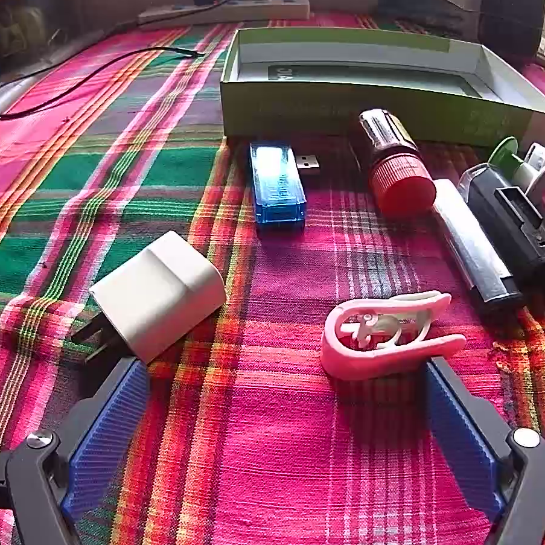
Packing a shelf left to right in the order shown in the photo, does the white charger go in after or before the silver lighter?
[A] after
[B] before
B
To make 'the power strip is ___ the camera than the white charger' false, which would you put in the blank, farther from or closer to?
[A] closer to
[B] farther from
A
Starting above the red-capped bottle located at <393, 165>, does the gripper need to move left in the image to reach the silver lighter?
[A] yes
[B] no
B
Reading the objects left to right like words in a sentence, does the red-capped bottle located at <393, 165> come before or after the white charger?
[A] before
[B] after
B
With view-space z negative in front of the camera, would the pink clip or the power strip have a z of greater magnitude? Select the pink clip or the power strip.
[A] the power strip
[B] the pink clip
A
